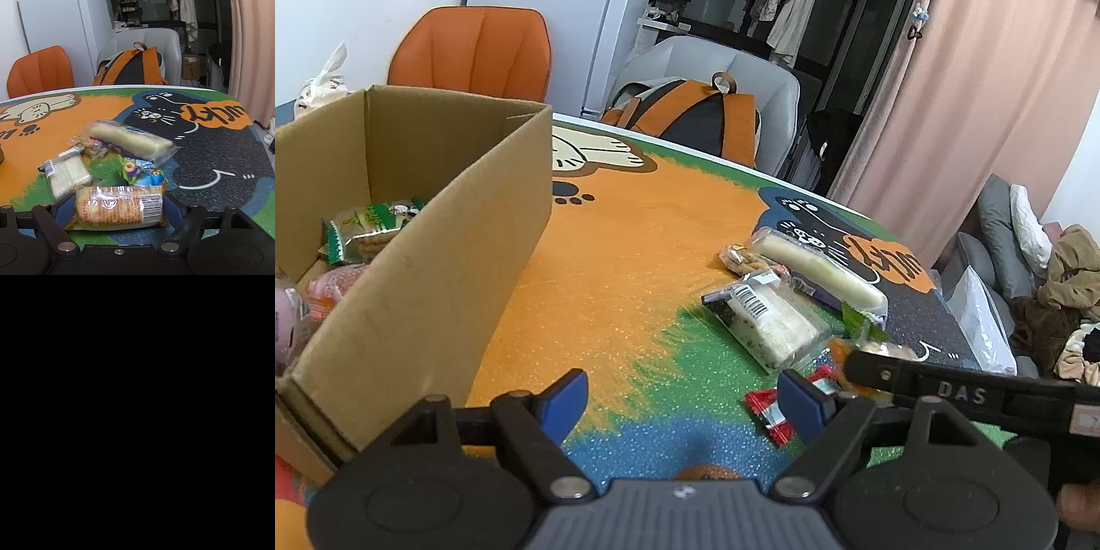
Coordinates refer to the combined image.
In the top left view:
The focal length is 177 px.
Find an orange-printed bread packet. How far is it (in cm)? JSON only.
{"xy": [118, 206], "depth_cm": 12.5}
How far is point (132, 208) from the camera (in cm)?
12.5
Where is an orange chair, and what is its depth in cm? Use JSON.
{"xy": [41, 69], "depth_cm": 100.6}
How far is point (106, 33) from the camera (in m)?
1.110
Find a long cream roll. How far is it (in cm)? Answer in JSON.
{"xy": [130, 139], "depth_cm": 22.3}
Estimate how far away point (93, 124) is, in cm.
26.3
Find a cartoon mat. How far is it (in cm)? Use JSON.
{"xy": [219, 163], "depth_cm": 20.5}
